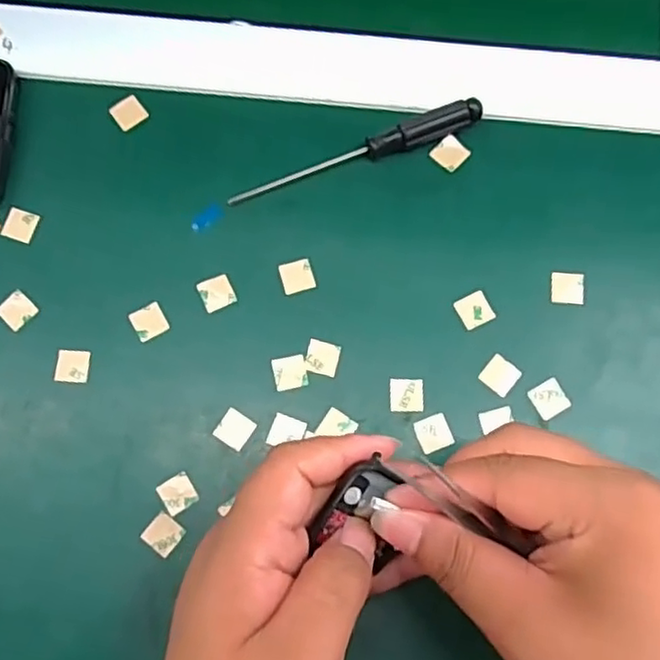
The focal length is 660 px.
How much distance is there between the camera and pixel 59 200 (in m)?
0.334

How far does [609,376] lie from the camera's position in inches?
12.49

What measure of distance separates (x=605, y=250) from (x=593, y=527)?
0.561 ft

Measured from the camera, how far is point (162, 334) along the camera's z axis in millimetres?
314

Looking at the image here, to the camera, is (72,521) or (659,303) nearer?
(72,521)

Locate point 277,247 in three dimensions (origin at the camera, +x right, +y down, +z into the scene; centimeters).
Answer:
(-2.6, -4.1, 32.6)

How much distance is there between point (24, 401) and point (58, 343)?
32 mm

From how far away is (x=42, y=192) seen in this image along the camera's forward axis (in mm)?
333

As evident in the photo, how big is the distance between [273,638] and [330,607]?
0.070ft

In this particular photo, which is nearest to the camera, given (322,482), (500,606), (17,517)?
(500,606)

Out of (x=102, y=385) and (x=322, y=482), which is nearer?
(x=322, y=482)

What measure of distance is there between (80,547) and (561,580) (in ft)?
0.670

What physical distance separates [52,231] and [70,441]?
0.108 meters

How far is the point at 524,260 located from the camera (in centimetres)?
33.0

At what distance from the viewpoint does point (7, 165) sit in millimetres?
336

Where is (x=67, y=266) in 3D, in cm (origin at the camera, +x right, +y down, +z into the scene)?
(-13.1, -3.2, 32.4)

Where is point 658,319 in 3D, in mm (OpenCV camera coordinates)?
(158, -5, 324)

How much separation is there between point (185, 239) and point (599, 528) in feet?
0.745

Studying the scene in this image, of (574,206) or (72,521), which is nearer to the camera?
(72,521)

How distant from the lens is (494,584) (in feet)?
0.712

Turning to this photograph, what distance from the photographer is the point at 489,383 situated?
0.313m

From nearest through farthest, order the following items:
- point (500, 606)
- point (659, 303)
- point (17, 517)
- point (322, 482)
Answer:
point (500, 606), point (322, 482), point (17, 517), point (659, 303)

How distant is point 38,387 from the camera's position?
30.5 cm
